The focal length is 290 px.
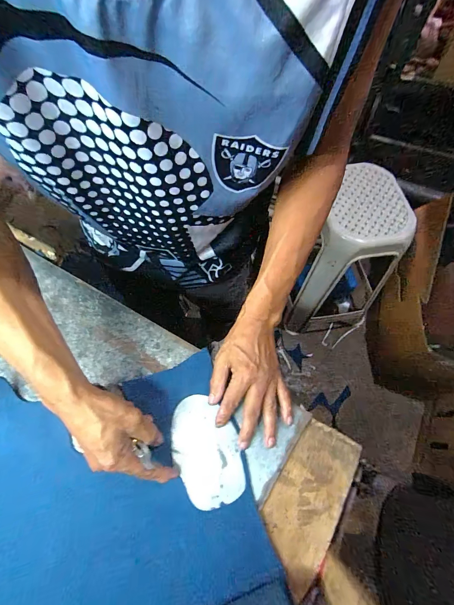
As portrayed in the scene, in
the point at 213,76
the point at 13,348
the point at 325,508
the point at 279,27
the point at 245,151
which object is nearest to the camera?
the point at 279,27

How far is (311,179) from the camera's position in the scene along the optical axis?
359 mm

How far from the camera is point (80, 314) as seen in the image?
0.44 m

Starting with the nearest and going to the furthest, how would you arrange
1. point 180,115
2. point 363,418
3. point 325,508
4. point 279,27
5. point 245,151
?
1. point 279,27
2. point 180,115
3. point 245,151
4. point 325,508
5. point 363,418

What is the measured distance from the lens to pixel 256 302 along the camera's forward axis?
38.3 centimetres

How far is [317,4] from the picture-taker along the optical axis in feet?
0.56

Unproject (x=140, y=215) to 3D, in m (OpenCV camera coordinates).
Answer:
(-0.100, -0.102, 0.335)

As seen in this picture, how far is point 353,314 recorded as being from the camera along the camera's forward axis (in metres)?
1.33

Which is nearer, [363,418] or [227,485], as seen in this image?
[227,485]

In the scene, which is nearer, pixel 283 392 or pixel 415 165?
pixel 283 392

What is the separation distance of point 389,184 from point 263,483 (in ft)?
3.03

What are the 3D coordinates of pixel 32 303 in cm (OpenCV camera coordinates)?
(-20.9, 0.1, 30.8)

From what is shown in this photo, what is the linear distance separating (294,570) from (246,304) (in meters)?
0.31

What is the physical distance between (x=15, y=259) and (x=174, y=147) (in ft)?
0.70

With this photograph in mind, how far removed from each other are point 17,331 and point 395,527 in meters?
1.40

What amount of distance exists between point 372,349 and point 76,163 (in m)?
1.32

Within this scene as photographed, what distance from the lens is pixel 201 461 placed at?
36.7 centimetres

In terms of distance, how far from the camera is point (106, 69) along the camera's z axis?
7.34 inches

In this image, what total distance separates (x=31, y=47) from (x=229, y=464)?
16.81 inches

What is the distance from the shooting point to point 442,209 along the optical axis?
42.68 inches

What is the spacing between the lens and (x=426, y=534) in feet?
3.25

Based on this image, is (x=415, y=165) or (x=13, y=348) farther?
(x=415, y=165)

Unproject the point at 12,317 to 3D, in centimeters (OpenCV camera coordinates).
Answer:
(-21.3, 1.5, 28.6)
